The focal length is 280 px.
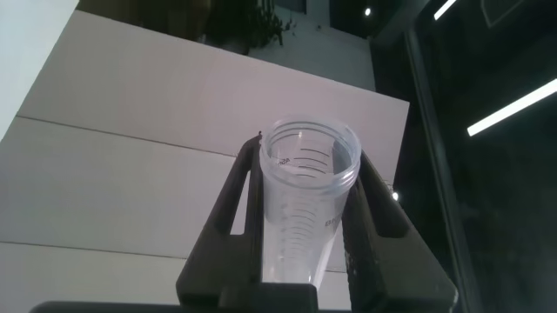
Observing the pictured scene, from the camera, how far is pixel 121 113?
1.005 metres

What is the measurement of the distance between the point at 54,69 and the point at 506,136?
363.4 cm

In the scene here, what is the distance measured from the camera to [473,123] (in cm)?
313.5

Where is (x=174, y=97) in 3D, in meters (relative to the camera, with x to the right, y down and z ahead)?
(-0.382, -0.231, 1.056)

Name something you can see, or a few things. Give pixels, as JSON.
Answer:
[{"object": "clear tube", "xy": [306, 209]}]

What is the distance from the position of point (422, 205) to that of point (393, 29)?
261.2 cm

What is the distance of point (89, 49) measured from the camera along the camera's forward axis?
0.980 meters

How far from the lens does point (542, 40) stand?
2682mm

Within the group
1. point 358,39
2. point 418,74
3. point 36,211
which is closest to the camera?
point 36,211

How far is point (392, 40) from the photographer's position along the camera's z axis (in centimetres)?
417.8

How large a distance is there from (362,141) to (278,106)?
0.425 metres

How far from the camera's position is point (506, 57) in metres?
2.941

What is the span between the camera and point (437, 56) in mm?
3653

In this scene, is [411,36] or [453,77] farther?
[411,36]

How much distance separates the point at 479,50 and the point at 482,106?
66.6 centimetres

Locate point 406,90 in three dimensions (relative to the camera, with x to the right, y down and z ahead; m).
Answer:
(1.712, -0.908, 3.719)

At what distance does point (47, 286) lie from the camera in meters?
0.720

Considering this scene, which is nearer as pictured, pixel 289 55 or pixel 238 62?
pixel 238 62
